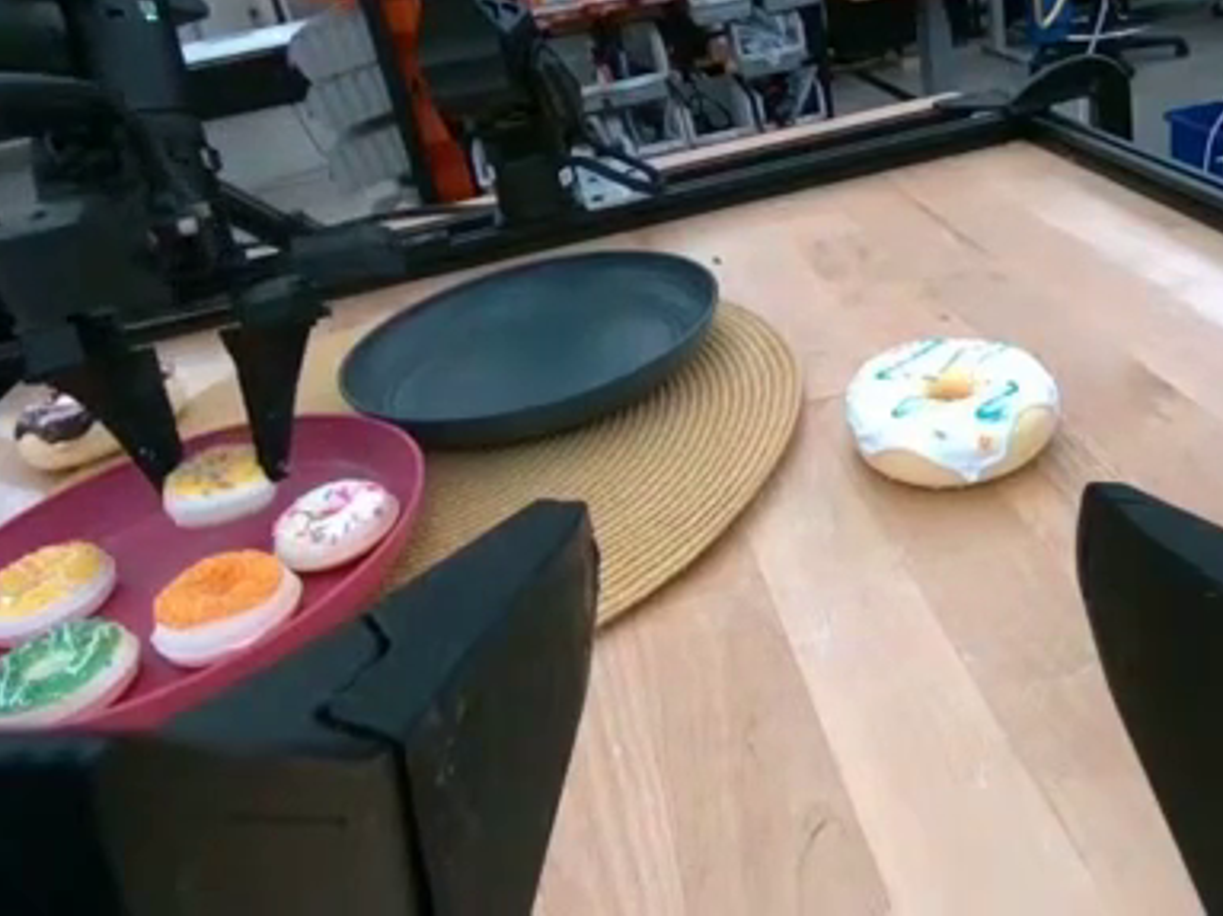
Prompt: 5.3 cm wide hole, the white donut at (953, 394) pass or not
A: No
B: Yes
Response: A

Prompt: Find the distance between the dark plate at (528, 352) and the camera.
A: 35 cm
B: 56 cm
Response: B

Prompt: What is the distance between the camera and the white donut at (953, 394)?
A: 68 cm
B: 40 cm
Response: B

